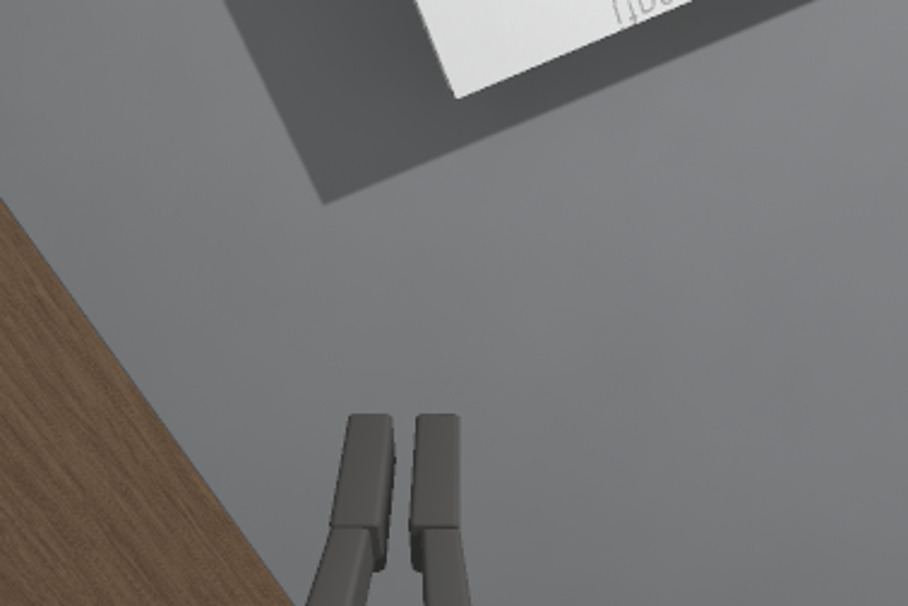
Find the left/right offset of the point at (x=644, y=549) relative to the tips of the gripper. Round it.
Best guess: 7 cm to the right.
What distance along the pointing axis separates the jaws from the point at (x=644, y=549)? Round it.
4 cm along the approach axis.
